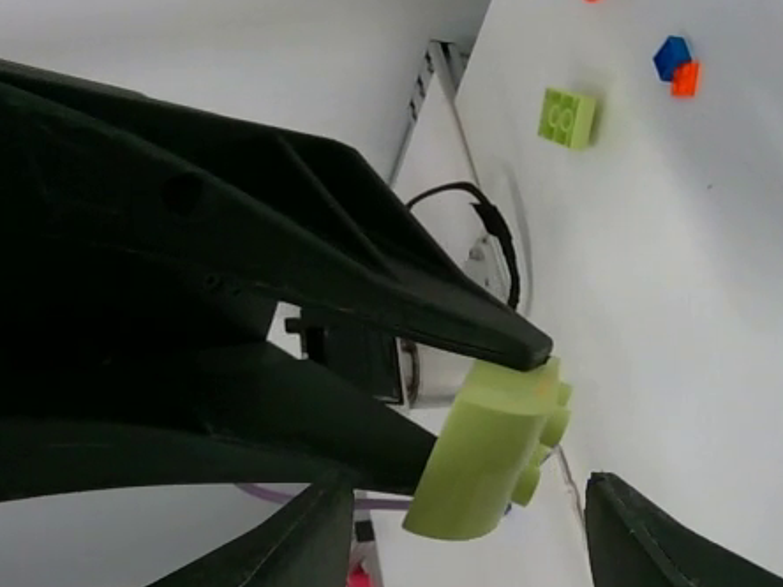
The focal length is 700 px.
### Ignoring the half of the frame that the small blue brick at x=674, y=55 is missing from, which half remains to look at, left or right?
right

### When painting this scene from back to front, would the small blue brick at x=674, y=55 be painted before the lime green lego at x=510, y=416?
yes

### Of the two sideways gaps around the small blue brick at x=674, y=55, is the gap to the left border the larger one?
yes

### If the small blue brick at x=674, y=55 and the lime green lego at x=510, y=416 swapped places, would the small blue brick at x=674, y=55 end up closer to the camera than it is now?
yes

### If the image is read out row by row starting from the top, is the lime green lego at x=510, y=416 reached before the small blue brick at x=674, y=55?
no

